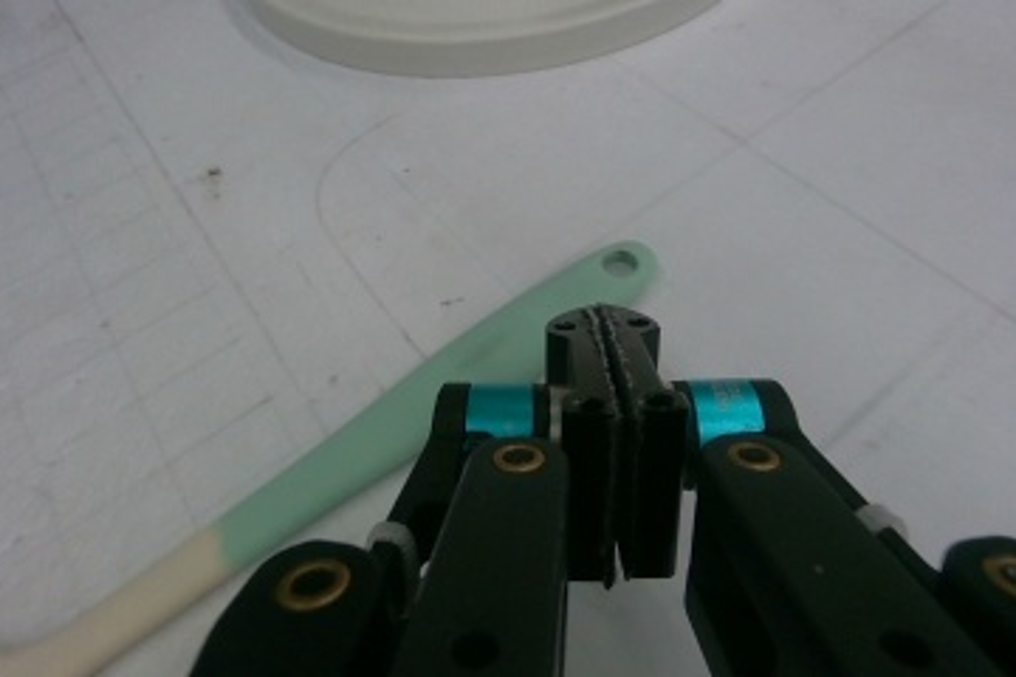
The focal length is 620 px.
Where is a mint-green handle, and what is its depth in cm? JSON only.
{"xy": [495, 356], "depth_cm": 11.5}
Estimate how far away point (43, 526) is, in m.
0.116
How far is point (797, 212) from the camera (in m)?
0.139
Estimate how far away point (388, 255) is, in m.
0.143
